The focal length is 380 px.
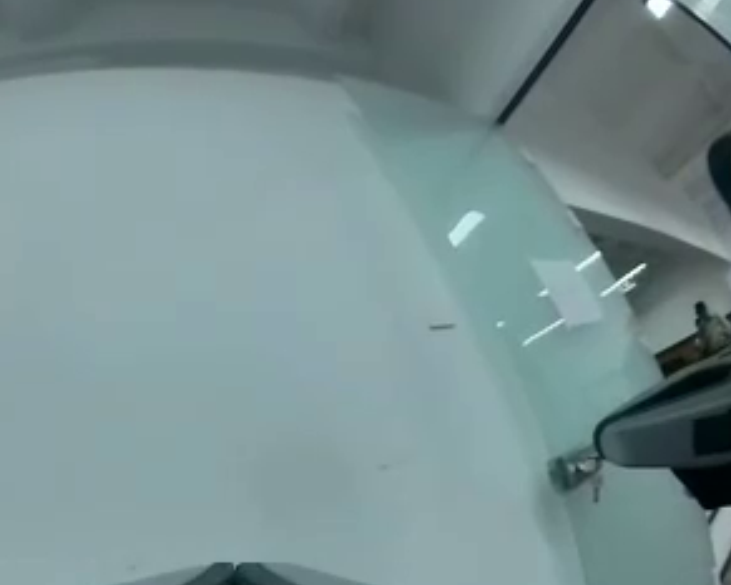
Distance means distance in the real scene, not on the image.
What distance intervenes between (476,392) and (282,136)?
87.8 cm

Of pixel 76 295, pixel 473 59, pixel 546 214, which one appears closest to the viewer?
pixel 76 295

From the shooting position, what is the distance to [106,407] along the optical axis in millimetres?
497

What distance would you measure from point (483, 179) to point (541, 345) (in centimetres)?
62.8

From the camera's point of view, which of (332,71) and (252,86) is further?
(332,71)

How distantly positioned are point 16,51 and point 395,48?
6.395 ft

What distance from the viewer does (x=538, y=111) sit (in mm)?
2099

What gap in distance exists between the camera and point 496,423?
0.886 meters

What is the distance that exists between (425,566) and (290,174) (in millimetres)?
974

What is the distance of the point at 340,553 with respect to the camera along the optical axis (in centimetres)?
55.5

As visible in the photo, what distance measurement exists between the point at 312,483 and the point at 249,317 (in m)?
0.340

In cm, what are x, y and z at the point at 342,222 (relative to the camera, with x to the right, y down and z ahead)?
(-5.4, -18.1, 101.2)

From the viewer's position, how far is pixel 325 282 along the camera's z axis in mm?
869

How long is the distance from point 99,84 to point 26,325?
2.963 ft

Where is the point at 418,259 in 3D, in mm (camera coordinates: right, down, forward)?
(139, -86, 1063)

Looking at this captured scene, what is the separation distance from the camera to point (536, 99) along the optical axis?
207.4 cm

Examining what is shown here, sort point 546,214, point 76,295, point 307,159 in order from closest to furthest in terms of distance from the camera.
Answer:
1. point 76,295
2. point 307,159
3. point 546,214

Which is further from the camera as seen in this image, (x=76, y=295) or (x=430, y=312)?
(x=430, y=312)

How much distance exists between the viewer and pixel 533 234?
1394 millimetres

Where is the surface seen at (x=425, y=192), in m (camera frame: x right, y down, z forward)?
(0.184, -0.298, 1.205)

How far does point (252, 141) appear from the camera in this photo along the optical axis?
3.471 feet

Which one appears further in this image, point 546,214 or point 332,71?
point 332,71

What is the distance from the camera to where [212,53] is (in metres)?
1.622
